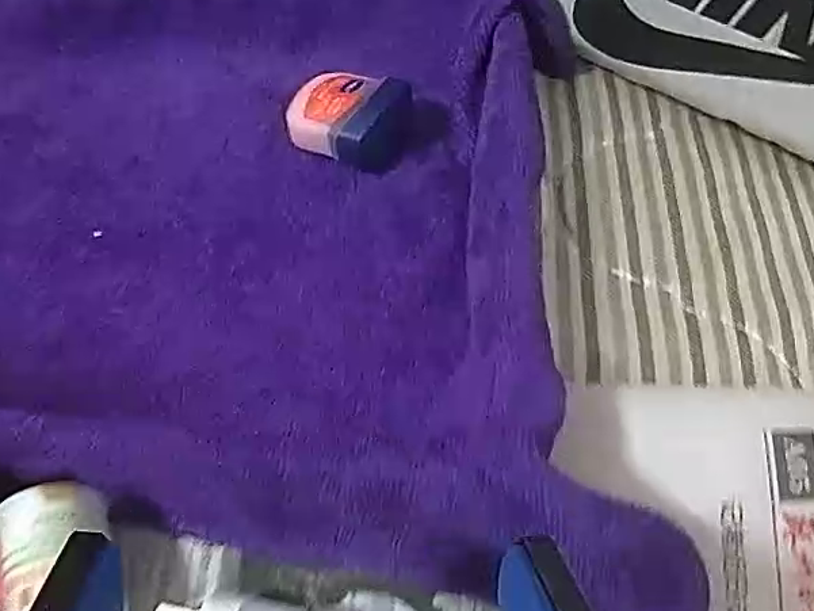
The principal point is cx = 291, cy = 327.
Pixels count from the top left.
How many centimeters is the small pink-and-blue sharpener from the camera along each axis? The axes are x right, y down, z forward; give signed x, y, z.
(1.2, -7.0, 25.8)

